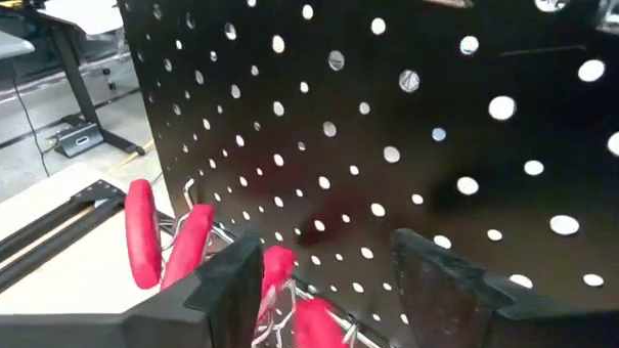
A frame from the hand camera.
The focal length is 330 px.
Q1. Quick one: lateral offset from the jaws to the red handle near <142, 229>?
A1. left 9.2 cm

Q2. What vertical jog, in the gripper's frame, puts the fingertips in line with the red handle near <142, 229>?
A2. down 2.6 cm

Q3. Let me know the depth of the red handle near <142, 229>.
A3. roughly 17.2 cm

